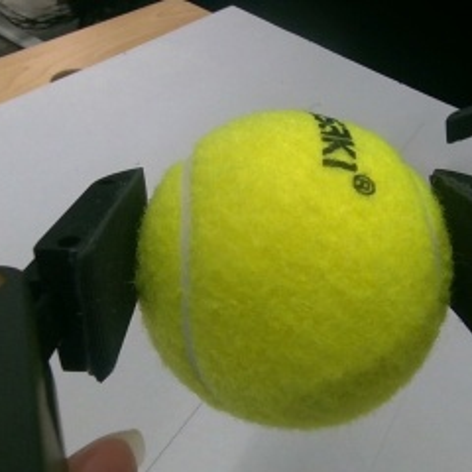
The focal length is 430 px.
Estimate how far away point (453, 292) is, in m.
0.101
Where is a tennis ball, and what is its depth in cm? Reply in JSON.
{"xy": [292, 282], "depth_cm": 7.6}
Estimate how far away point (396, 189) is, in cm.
8.6
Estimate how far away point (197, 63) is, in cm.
46.6
